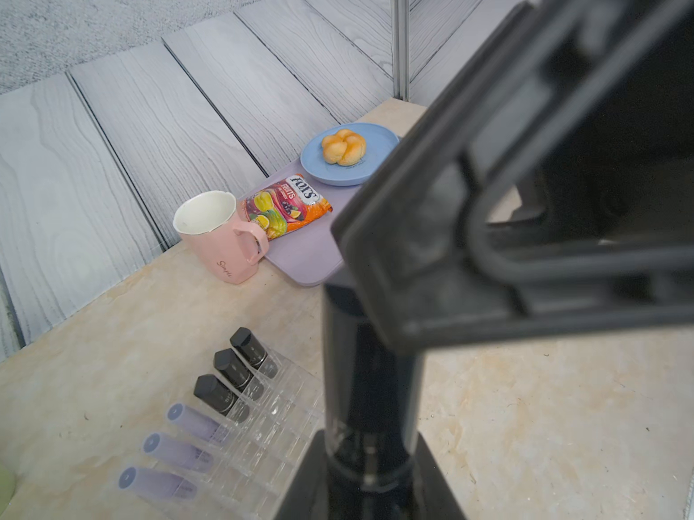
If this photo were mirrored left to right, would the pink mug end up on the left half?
no
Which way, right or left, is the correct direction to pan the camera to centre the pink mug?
left
